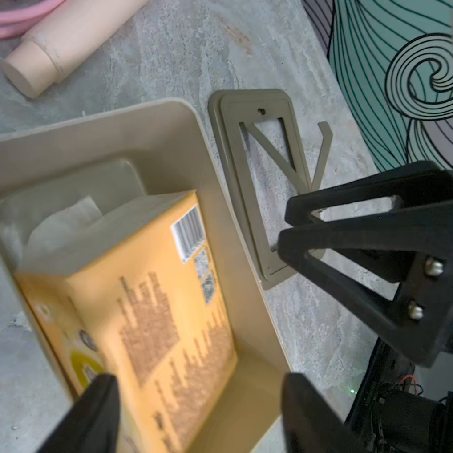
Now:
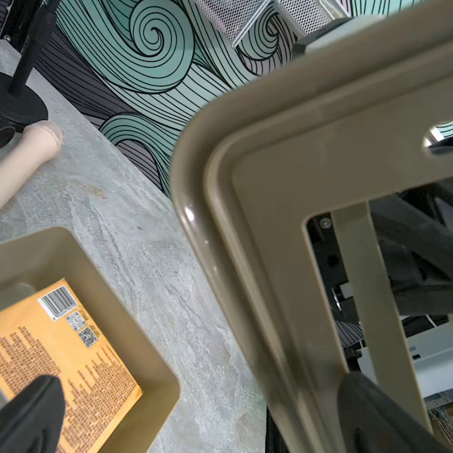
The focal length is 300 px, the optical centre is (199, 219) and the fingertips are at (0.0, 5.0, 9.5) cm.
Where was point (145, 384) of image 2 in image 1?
[241, 347]
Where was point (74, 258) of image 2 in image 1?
[198, 159]
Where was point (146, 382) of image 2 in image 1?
[243, 345]
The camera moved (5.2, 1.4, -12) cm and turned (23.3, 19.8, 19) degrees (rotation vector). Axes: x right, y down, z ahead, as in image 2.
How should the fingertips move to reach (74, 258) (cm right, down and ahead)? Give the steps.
Match in image 1: (198, 159)
Lens distortion: small, but non-square pixels can throw off triangulation
Depth ≈ 28.7 cm
Right of the camera ≈ -12.0 cm
Down from the camera ≈ 3.5 cm
Offset = (right, down, depth) - fingertips = (-12.0, 3.5, 28.7) - (0.0, 5.0, 9.5) = (-12.0, -1.5, 19.2) cm
Between the fingers? no
